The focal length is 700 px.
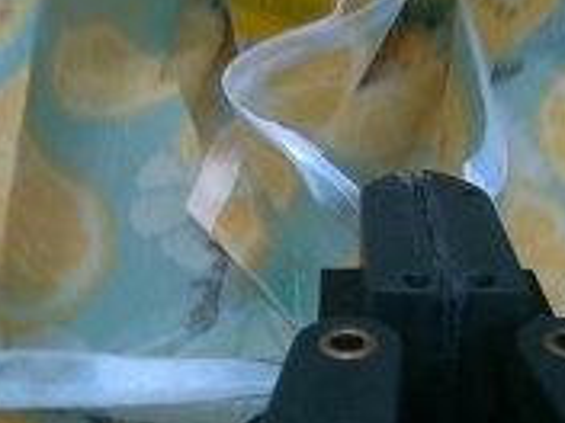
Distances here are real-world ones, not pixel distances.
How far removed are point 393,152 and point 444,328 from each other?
131mm

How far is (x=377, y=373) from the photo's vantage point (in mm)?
67

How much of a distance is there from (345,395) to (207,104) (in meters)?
0.161

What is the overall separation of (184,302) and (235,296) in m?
0.014

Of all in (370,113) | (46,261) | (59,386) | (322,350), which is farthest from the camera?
(370,113)

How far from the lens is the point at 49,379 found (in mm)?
145

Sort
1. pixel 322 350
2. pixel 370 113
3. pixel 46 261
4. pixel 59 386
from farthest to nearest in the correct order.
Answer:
pixel 370 113, pixel 46 261, pixel 59 386, pixel 322 350

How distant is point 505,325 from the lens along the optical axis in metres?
0.078

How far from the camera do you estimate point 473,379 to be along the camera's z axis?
8.0 cm

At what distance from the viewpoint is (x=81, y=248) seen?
18.6cm

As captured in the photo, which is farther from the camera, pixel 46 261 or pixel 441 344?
pixel 46 261

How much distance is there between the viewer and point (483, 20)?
0.202 meters

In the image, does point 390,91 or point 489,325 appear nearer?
point 489,325

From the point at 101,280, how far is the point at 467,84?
114 millimetres

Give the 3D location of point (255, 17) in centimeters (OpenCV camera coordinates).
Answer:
(-0.8, -5.9, 21.1)

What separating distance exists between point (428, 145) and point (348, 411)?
0.154 meters

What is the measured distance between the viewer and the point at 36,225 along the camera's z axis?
0.180 metres

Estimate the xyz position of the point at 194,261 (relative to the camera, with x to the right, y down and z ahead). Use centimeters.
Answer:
(-2.3, 1.3, 19.3)

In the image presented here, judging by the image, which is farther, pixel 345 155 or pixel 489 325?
pixel 345 155

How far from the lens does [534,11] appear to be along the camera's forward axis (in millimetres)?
201

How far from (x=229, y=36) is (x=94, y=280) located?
0.087m

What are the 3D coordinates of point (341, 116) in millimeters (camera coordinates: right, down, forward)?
(17, -27, 197)

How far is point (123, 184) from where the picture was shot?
193 millimetres
